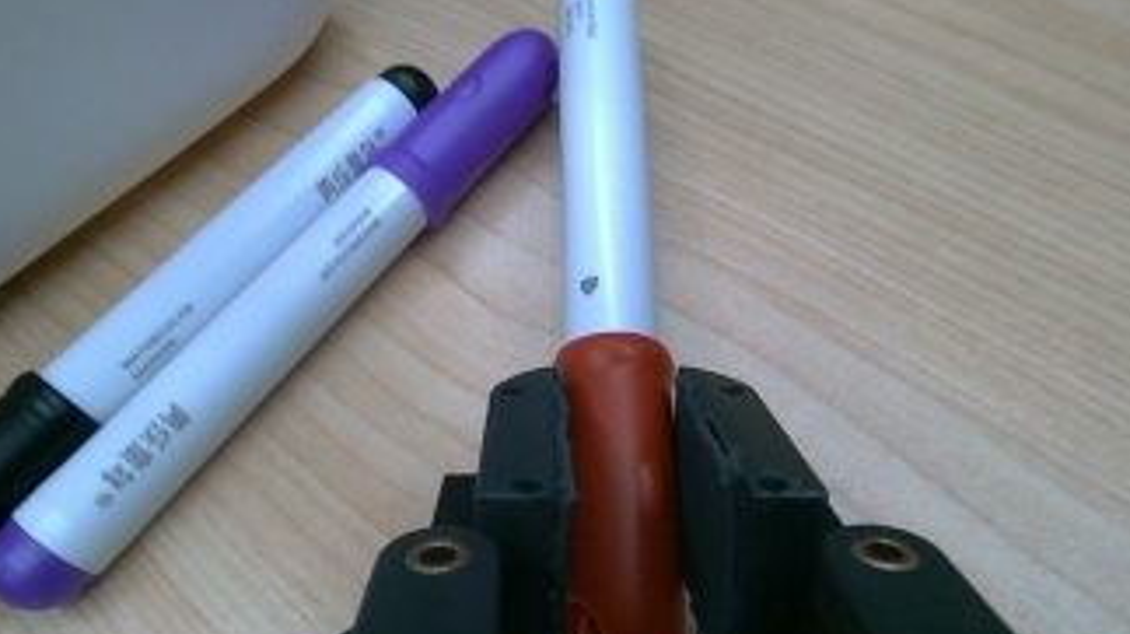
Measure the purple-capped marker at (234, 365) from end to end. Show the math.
Actual span ≈ 13.3 cm
Edges: (3, 597), (552, 47)
Span in pixels = √((552 − 3)² + (597 − 47)²) = 777 px
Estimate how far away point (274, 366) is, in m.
0.13
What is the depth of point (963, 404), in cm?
12.9
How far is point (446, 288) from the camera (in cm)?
14.3
